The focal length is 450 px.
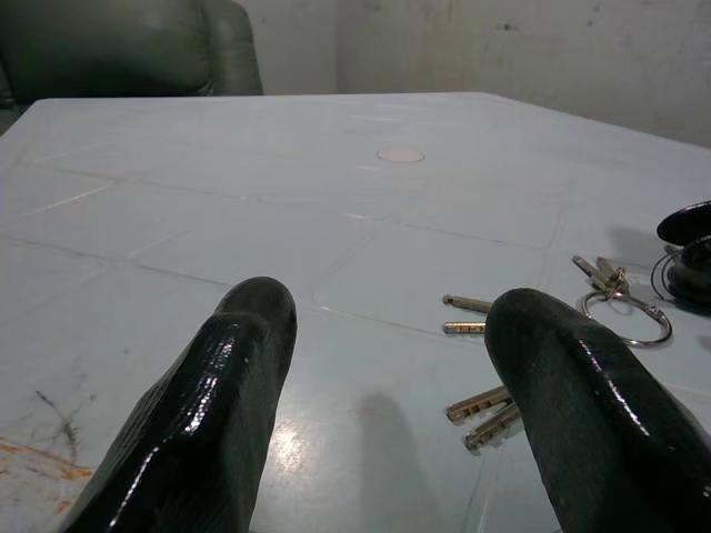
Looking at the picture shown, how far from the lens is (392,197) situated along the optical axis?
0.367 metres

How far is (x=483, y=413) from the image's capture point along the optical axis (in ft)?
0.578

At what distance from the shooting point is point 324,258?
0.276 metres

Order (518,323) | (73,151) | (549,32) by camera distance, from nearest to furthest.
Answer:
(518,323), (73,151), (549,32)

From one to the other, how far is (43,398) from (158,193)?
0.218 m

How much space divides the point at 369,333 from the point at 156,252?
149mm

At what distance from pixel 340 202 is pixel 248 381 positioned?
11.55 inches

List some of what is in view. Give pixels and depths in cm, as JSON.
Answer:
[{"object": "keys", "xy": [489, 404], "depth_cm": 17.9}]

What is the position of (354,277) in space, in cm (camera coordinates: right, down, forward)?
(-0.4, 0.6, 25.8)

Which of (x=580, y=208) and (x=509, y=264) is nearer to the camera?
(x=509, y=264)

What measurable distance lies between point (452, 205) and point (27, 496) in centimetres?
30.4

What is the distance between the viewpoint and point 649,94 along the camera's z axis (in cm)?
81.5

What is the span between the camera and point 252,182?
38.9 centimetres

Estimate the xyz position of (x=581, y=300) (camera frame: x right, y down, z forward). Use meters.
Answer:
(0.119, 0.018, 0.245)

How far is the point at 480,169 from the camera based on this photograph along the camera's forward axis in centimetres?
44.5

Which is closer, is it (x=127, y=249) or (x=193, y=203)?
(x=127, y=249)

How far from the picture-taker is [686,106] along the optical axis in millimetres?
789

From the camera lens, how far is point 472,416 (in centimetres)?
17.5
